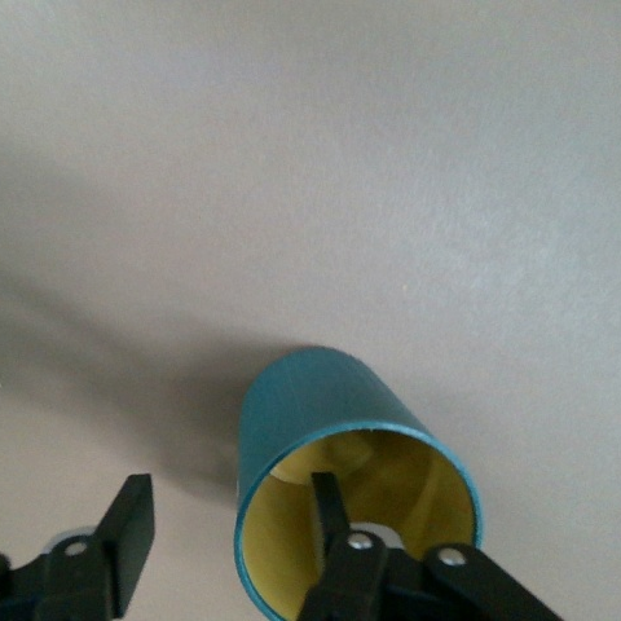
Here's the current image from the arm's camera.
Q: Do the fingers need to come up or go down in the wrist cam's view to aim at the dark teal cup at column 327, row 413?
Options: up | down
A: up
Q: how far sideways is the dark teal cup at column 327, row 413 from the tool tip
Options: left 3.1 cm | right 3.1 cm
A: right 3.1 cm
